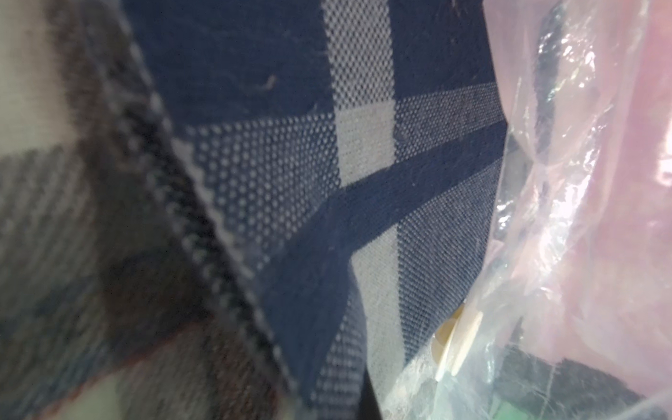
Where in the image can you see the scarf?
(262, 59)

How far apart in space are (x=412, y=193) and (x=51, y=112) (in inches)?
4.12

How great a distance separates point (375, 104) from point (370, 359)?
0.303ft

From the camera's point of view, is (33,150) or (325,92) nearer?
(33,150)

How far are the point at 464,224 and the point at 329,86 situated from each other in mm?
114

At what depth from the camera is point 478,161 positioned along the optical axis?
16.1 centimetres

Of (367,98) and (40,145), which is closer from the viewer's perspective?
(40,145)

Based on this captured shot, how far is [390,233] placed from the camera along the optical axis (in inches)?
4.73

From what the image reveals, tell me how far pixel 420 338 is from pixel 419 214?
6.4cm

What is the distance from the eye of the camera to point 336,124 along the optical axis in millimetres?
85

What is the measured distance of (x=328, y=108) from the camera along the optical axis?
0.082 m

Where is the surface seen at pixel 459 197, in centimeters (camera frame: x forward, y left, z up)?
(15.3, -6.0, 0.6)

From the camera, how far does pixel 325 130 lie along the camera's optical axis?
83 mm

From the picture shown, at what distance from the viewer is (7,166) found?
5.1cm

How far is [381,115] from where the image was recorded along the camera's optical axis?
0.098 meters

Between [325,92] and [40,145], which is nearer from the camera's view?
[40,145]

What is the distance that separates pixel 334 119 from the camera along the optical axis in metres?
0.085

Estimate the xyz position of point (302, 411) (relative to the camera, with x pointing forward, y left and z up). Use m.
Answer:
(0.069, 0.007, -0.039)
